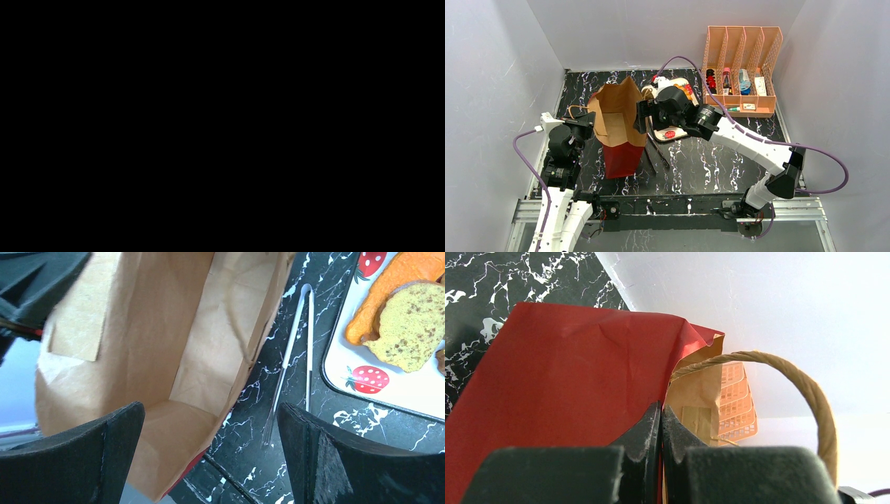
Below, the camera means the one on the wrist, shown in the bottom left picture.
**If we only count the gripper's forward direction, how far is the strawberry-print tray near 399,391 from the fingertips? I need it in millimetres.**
Around 111 millimetres forward.

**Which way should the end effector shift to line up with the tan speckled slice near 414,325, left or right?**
My answer: right.

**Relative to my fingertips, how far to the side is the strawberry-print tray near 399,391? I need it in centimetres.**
26.9 centimetres right or so.

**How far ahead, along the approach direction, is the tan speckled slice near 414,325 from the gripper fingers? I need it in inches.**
6.1 inches.

